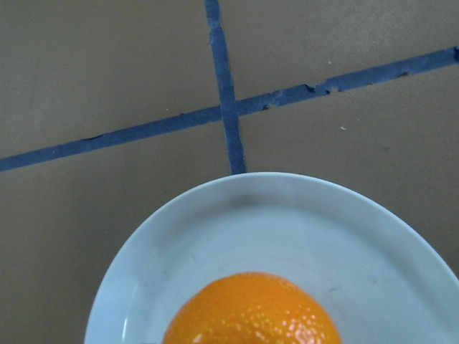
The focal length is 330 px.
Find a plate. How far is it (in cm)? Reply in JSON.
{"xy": [305, 229], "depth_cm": 17.1}
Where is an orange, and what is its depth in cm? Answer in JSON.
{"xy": [247, 307], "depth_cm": 13.8}
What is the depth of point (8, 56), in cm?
26.1
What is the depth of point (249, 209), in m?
0.178
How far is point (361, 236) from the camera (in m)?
0.160
